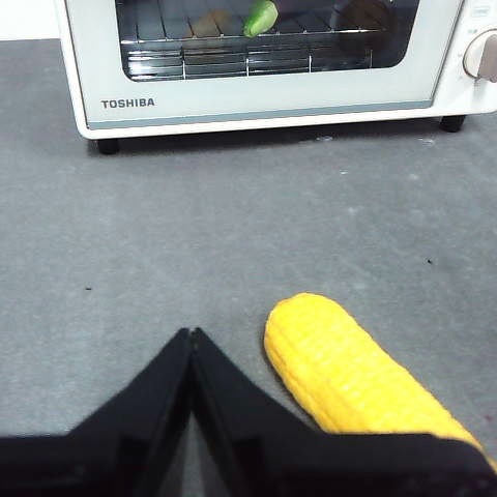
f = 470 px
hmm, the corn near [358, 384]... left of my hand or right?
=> right
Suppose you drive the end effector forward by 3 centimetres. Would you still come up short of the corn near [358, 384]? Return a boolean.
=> True
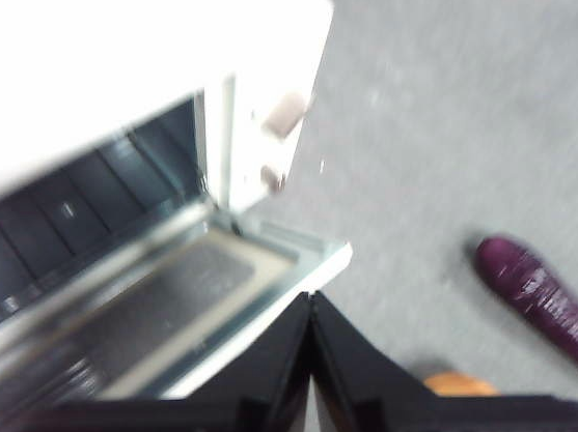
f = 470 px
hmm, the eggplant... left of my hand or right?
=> right
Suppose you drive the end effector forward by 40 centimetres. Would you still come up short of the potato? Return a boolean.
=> False
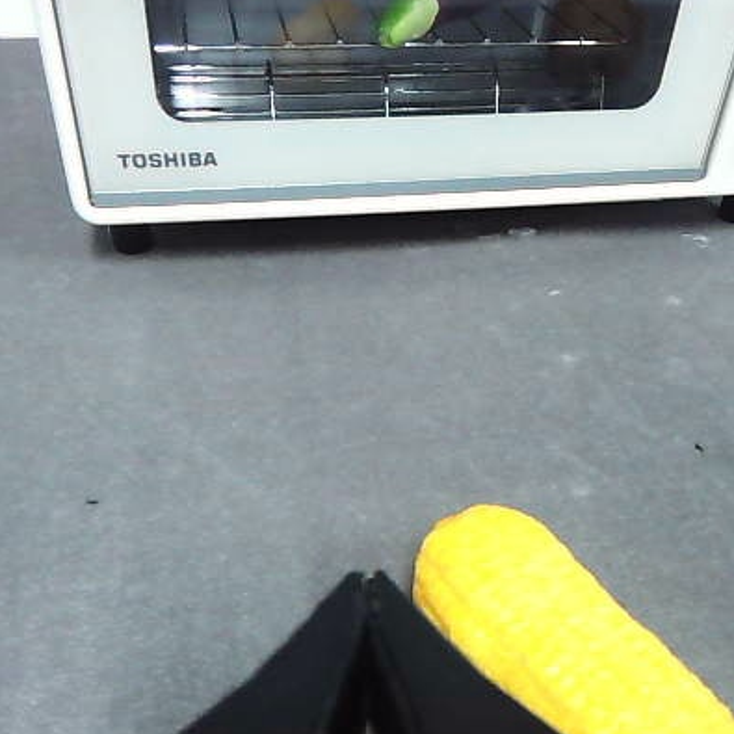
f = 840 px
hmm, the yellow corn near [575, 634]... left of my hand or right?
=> right
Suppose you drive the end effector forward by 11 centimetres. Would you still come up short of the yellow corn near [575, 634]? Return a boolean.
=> False
